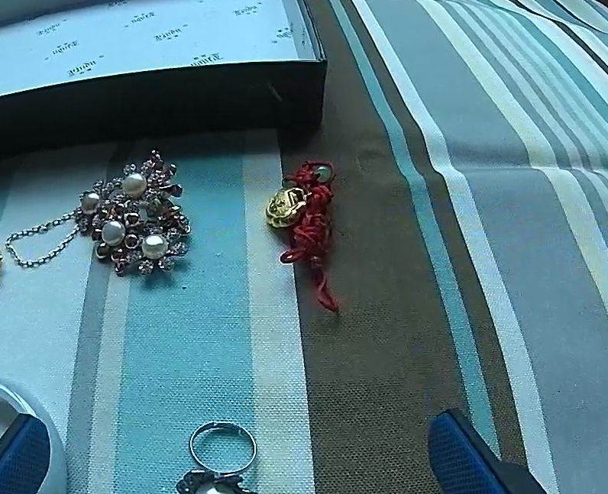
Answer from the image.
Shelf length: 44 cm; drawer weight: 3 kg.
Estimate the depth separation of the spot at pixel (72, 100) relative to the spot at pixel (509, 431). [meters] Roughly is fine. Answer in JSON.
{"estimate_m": 0.05}
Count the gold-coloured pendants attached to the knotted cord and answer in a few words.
One pendant
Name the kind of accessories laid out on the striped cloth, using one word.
Jewelry
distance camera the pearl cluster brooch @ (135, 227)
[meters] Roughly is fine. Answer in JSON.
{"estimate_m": 0.16}
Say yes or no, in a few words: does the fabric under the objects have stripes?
Yes, it does
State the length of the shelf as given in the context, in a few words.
44 cm
